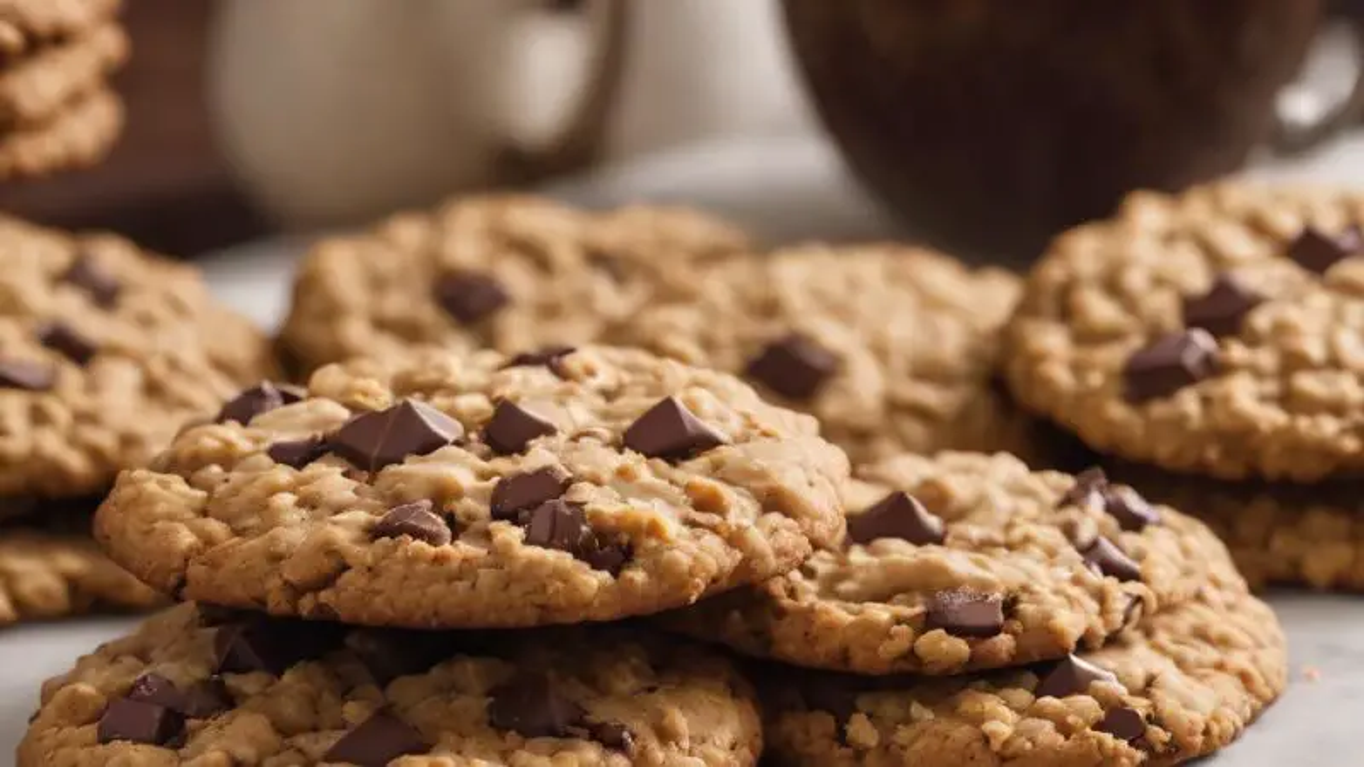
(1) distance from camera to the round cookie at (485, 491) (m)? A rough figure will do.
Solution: 0.33 meters
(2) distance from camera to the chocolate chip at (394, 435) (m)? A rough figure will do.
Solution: 0.34 meters
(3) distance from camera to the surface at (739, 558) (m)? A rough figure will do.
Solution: 0.32 meters
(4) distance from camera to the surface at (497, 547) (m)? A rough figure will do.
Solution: 0.32 meters
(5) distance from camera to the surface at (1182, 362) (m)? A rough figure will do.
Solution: 0.38 meters
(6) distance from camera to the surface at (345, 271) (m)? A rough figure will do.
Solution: 0.44 meters
